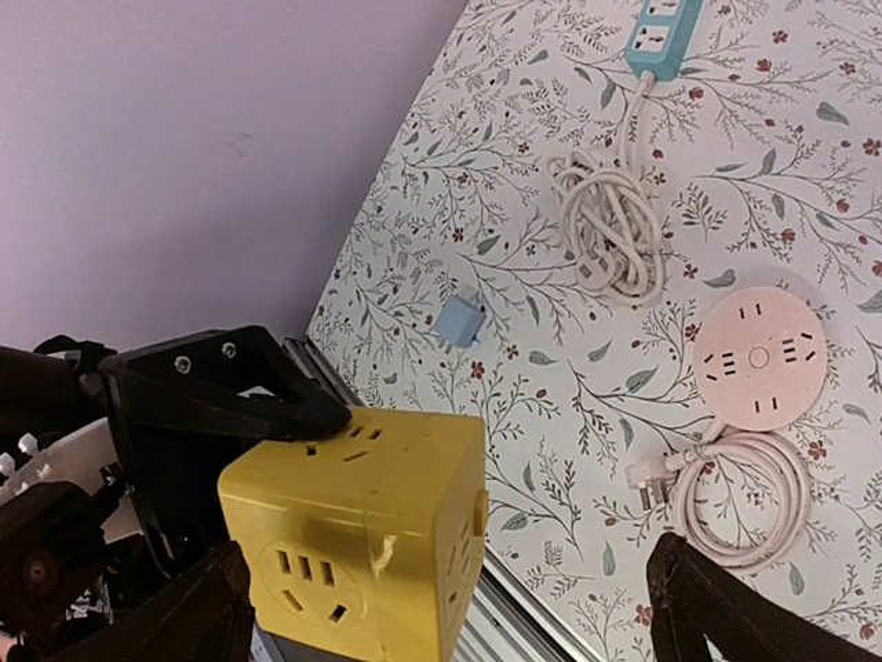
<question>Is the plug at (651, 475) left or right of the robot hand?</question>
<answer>right</answer>
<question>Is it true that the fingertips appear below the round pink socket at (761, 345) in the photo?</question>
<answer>yes</answer>
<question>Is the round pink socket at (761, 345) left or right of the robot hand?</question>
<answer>right</answer>
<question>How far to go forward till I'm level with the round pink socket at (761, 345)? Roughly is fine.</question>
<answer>18 cm</answer>
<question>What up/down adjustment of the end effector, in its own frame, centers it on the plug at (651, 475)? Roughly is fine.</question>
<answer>down 14 cm</answer>
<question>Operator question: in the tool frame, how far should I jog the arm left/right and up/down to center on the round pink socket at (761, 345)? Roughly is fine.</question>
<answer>right 22 cm, down 4 cm</answer>
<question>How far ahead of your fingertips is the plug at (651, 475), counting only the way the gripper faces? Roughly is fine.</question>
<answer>17 cm</answer>
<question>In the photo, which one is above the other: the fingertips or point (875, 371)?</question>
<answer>point (875, 371)</answer>
